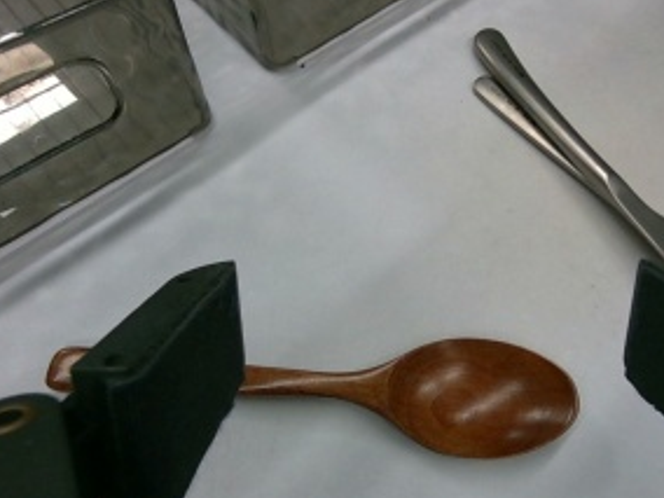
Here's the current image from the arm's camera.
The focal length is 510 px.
Prompt: Please tell me the depth of the wooden spoon at pixel (x=450, y=393) as seen from the camera. [meters] Digits only.
Response: 0.173

Prompt: From this vantage point, how far off is pixel (x=534, y=372) in meters? Digits only.
Response: 0.170

Prompt: What is the direct line distance between pixel (x=648, y=314) and the wooden spoon at pixel (x=450, y=393) in meters? Digits only.
Response: 0.098

Prompt: Out of pixel (x=648, y=314) and pixel (x=328, y=286), which one is the farther away?
Response: pixel (x=328, y=286)

